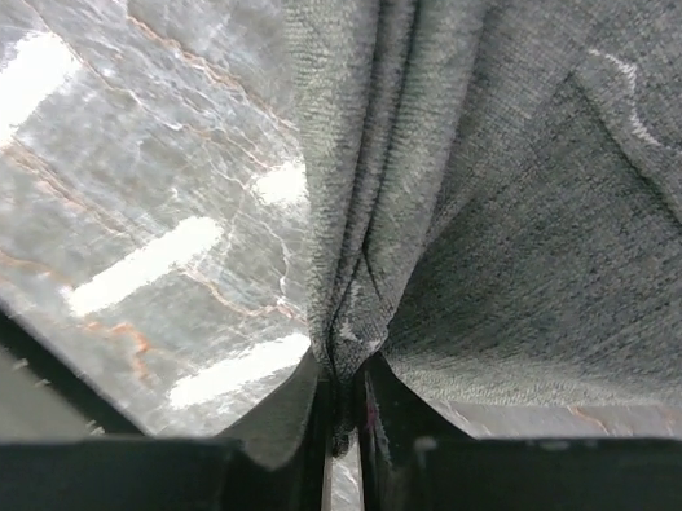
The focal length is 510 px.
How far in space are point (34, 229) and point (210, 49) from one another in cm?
9.1

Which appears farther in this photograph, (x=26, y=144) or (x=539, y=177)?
(x=26, y=144)

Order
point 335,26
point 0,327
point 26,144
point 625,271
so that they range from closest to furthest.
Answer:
point 335,26
point 625,271
point 26,144
point 0,327

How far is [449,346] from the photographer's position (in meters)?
0.133

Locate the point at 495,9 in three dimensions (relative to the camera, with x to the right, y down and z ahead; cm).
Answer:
(2.9, -4.6, 9.6)

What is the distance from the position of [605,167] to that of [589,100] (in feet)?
0.049

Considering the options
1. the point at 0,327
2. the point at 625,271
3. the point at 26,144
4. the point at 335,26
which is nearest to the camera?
the point at 335,26

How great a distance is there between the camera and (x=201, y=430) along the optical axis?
0.682 feet

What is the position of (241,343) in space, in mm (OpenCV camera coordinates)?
(-34, 30, 174)

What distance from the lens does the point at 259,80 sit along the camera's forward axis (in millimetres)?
123

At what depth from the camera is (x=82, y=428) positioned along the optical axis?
226mm

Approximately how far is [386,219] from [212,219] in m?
0.062

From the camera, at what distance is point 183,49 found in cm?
12.2

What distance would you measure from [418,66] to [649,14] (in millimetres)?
43

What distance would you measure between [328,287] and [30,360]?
0.163m

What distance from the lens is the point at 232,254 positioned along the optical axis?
153 mm

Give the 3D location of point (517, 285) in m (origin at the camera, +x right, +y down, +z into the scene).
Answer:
(0.043, 0.007, 0.121)

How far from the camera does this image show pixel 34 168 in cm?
15.1

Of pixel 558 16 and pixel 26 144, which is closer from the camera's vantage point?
pixel 558 16

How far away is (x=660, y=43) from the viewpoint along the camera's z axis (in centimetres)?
9.4

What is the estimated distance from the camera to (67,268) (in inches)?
6.75

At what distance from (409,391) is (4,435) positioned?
231 mm
